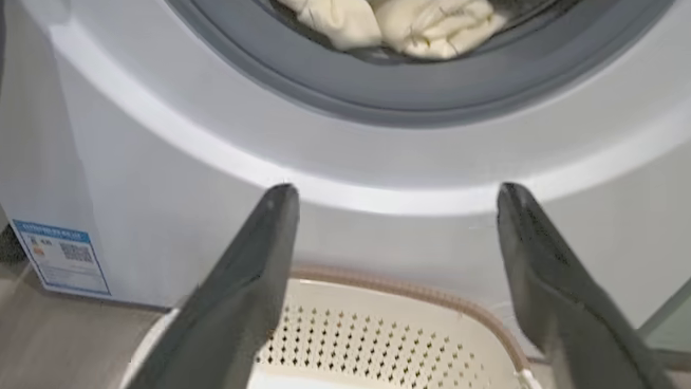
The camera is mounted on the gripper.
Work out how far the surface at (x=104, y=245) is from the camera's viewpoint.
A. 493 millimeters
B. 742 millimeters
A
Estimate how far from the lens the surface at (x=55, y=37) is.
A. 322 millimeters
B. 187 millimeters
A
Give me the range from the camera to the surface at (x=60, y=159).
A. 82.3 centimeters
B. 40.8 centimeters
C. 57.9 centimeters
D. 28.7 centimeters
B
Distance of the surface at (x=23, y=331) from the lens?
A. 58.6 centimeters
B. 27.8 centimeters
A
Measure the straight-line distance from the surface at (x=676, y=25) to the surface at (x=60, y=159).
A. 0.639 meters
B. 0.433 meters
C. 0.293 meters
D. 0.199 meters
B
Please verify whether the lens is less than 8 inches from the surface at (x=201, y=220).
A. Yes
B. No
B
